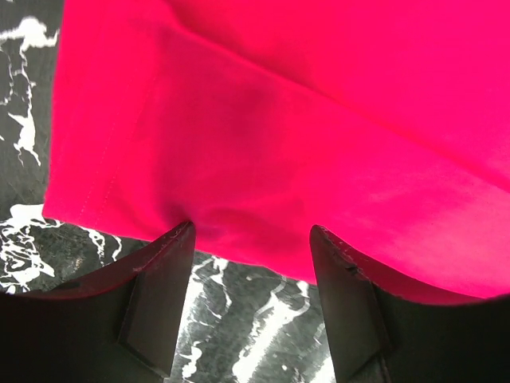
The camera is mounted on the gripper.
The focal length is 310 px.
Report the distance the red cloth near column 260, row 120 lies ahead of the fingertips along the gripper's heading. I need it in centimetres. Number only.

3.0

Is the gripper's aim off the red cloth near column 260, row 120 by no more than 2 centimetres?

Nope

